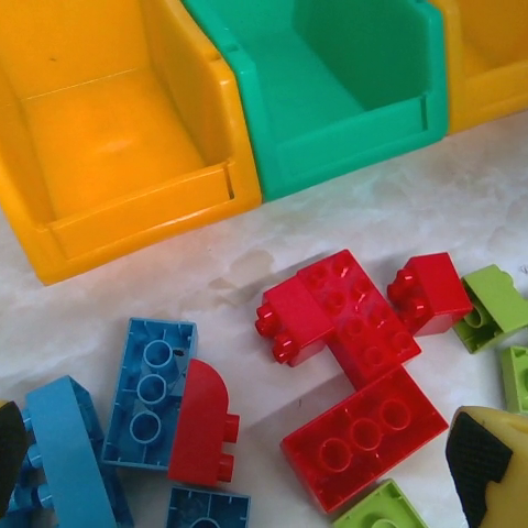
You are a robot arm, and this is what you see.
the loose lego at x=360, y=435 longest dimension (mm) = 65
